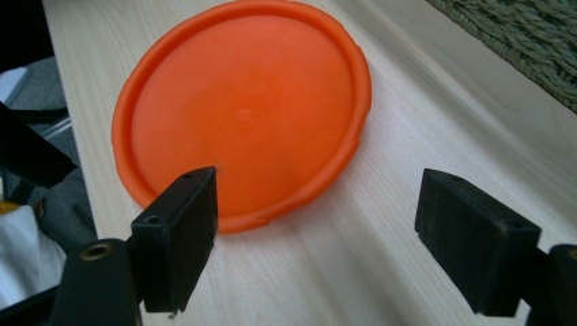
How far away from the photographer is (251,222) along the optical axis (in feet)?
0.459

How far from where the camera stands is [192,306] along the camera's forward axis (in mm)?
150

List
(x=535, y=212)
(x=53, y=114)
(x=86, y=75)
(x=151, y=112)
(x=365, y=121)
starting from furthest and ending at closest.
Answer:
(x=53, y=114) > (x=86, y=75) > (x=151, y=112) > (x=365, y=121) > (x=535, y=212)

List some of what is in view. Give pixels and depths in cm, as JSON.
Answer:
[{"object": "plate", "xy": [242, 107], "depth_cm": 18.2}]

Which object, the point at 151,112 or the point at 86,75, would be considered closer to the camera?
the point at 151,112

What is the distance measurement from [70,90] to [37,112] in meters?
1.190

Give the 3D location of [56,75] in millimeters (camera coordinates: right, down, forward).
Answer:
(-1066, -404, 1352)

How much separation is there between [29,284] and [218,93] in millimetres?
225

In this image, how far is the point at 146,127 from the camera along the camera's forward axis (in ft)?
0.599

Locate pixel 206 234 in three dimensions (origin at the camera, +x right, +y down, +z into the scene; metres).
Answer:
(-0.023, 0.020, 0.084)

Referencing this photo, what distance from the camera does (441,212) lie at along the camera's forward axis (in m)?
0.084

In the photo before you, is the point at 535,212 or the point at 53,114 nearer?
the point at 535,212

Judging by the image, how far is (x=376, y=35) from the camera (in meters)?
0.186

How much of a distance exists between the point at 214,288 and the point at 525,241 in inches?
5.28

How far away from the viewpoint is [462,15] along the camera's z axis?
0.168 m

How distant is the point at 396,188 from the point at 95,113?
217mm

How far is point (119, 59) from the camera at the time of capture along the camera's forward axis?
23.8 centimetres

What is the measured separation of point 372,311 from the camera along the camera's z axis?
0.429ft
